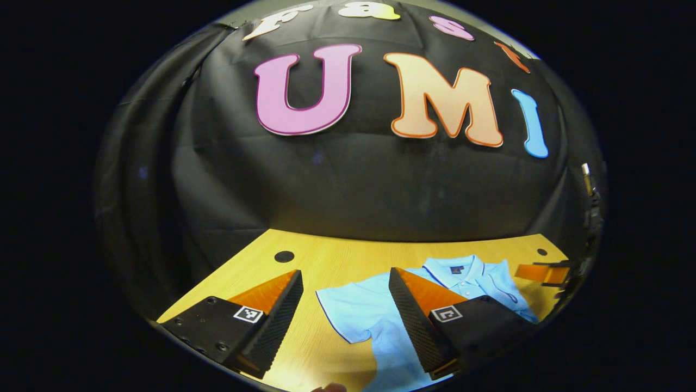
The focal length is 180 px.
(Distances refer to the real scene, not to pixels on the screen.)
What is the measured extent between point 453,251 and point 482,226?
5.40 inches

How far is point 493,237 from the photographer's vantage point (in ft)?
1.339

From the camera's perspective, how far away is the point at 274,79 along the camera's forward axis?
1.096 ft

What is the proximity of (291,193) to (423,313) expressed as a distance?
43.2 centimetres

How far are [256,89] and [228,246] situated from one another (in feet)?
1.951

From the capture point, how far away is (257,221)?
501mm

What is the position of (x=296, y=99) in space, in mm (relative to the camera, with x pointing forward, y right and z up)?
(352, -126, 279)

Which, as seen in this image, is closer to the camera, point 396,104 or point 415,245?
point 396,104

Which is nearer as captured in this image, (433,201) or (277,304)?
(277,304)

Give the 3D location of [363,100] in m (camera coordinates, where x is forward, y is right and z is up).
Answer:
(0.341, 0.037, 0.257)

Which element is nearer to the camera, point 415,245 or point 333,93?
point 333,93

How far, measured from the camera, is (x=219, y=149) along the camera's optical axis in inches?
16.48

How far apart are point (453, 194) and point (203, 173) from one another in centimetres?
77.0

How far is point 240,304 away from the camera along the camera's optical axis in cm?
7.1

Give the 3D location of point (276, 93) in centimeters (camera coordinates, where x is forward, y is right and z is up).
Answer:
(34.8, -18.5, 31.2)

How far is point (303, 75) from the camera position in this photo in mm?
328

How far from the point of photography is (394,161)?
1.255 ft

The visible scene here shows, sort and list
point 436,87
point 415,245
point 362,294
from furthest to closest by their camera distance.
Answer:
point 415,245 → point 436,87 → point 362,294

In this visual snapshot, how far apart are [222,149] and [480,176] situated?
752 mm

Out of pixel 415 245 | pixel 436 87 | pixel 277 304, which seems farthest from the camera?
pixel 415 245

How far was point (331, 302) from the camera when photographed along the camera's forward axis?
252 millimetres

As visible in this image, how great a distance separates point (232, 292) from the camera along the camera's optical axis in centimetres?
24.2

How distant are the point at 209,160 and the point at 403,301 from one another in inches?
25.03
